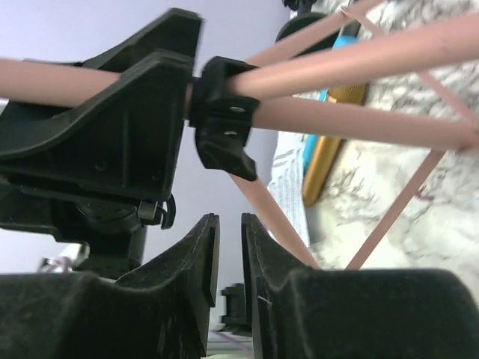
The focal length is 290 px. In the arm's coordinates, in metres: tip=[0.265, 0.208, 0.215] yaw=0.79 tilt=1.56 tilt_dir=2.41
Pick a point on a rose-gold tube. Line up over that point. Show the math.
Rose-gold tube: at (428, 46)
Where the gripper would land: right of the picture
Offset right in the picture: about 0.096 m, after correcting for the viewing angle (in raw pixels, the point is left of the landing spot)
Offset up in the picture: about 0.010 m
Picture right, in the arm's axes = (cos(yaw), sin(yaw)) = (cos(0.79), sin(0.79)) = (0.704, 0.710)
Picture up, in the arm's axes = (-sin(yaw), cos(yaw)) = (-0.710, 0.704)
Move = offset right * picture right + offset up * picture up = 0.096 * (0.704, 0.710) + 0.010 * (-0.710, 0.704) = (0.060, 0.075) m
Goal = tip + move = (0.265, 0.208) + (0.060, 0.075) = (0.325, 0.283) m
Length of the move = sqrt(0.060^2 + 0.075^2) = 0.096 m
Lined up already (within 0.02 m)? 0.096 >= 0.02, so no
